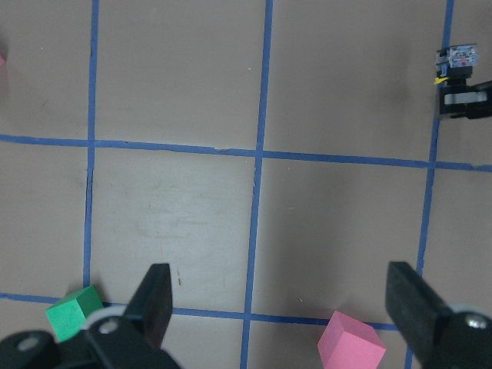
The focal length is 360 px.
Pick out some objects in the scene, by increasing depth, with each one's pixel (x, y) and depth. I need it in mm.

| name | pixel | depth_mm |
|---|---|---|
| pink cube | [346, 342] | 460 |
| green cube | [66, 317] | 486 |

